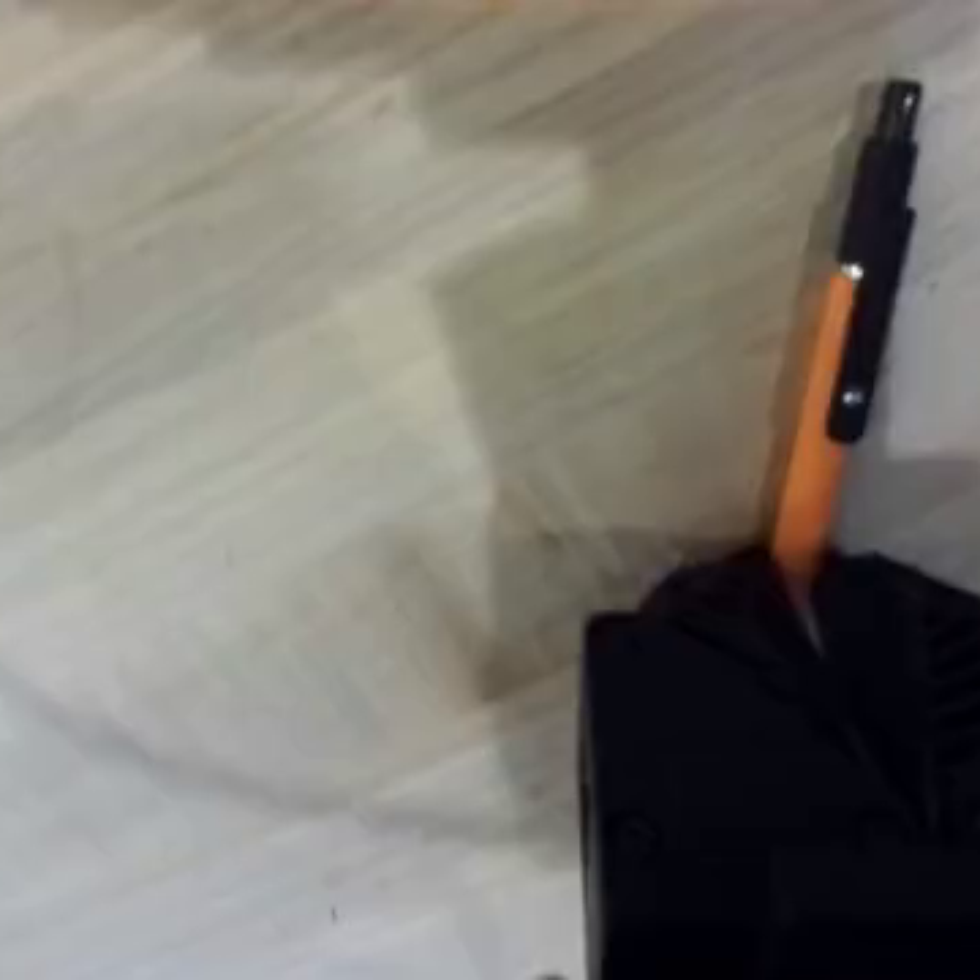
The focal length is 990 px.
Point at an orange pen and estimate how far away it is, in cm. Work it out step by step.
Pixel: (845, 363)
Opposite edges: (814, 326), (883, 343)
Size in pixels = sqrt((883 - 814)**2 + (343 - 326)**2) = 71 px
True size ~ 1.4 cm
Distance from the camera = focal length * true size / size in pixels = 990 * 1.4 / 71 = 19.5 cm
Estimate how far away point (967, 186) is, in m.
0.185
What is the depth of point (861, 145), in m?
0.181
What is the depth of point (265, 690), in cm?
21.0
